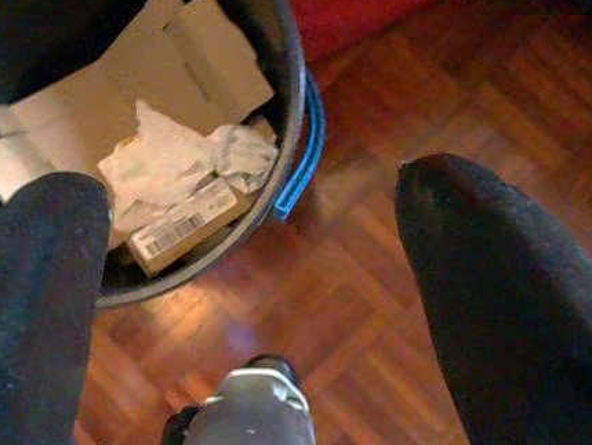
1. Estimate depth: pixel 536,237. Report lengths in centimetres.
6.9
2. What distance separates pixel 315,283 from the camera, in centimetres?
62.6
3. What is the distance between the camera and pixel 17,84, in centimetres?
46.9
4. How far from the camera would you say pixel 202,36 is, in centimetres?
45.9
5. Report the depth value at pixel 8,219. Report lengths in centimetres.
6.9
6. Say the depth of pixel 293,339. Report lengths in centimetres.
62.0
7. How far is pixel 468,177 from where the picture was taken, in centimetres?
8.3
